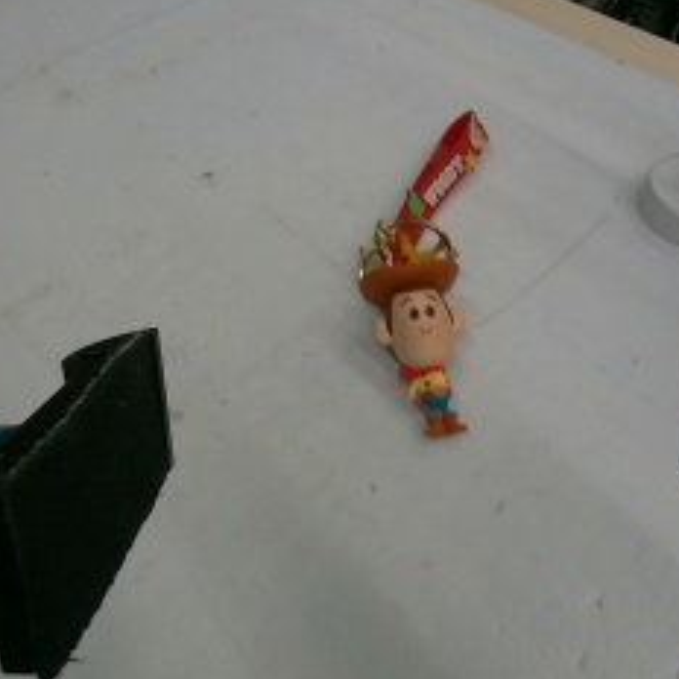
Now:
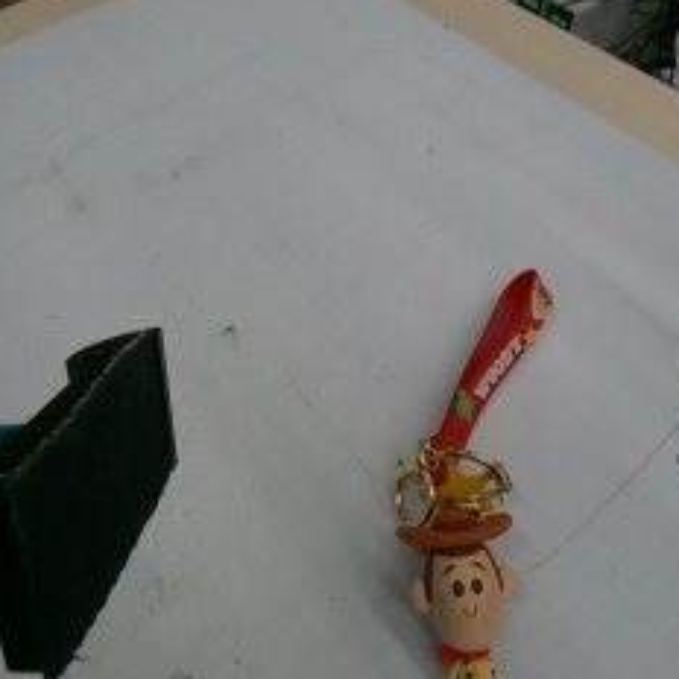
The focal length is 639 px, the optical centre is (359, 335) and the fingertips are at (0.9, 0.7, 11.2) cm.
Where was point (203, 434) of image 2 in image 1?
[185, 250]
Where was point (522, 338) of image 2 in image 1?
[464, 159]
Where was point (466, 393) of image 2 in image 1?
[417, 196]
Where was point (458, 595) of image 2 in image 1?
[414, 319]
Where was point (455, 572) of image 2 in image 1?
[411, 302]
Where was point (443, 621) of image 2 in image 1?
[402, 344]
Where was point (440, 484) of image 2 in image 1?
[397, 254]
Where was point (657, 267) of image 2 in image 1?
[578, 119]
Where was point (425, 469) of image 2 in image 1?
[384, 244]
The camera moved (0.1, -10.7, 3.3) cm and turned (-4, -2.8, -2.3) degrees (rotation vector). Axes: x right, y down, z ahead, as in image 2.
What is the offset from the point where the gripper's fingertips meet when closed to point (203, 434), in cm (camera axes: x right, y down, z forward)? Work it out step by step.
Match in image 1: (185, 250)
Lens distortion: small
Corrected for the turn = (185, 250) rotated by (4, 2.8, 2.3) degrees = (221, 199)
Disparity in y = 199 - 434 = -235 px
Pixels from centre = 199 - 335 = -136 px
Depth = (focal length * move down - pixels from centre * move ahead) / disparity = (639 * (-10.7) - (-136) * 3.3) / (-235) = (-6837.3 - (-448.8)) / (-235) = -6388.5 / (-235) = 27.2 cm
Right of the camera = (x - centre x) * depth / focal length = (203 - 359) * 27.2 / 639 = -6.6 cm
Down from the camera = (y - centre y) * depth / focal length = (434 - 335) * 27.2 / 639 = 4.2 cm
From the fingertips = (right, down, depth) - fingertips = (-6.6, 4.2, 27.2) - (0.9, 0.7, 11.2) = (-7.5, 3.5, 16.0) cm
If I closed now, would that point be between the fingertips? no
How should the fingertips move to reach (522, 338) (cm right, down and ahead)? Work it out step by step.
Match in image 1: (464, 159)
Lens distortion: small
Corrected for the turn = (464, 159) rotated by (4, 2.8, 2.3) degrees = (507, 113)
Disparity in y = 113 - 338 = -225 px
Pixels from centre = 113 - 335 = -222 px
Depth = (focal length * move down - pixels from centre * move ahead) / disparity = (639 * (-10.7) - (-222) * 3.3) / (-225) = (-6837.3 - (-732.6)) / (-225) = -6104.7 / (-225) = 27.1 cm
Right of the camera = (x - centre x) * depth / focal length = (522 - 359) * 27.1 / 639 = 6.9 cm
Down from the camera = (y - centre y) * depth / focal length = (338 - 335) * 27.1 / 639 = 0.1 cm
From the fingertips = (right, down, depth) - fingertips = (6.9, 0.1, 27.1) - (0.9, 0.7, 11.2) = (6.0, -0.6, 15.9) cm
If I closed now, would that point be between the fingertips? no
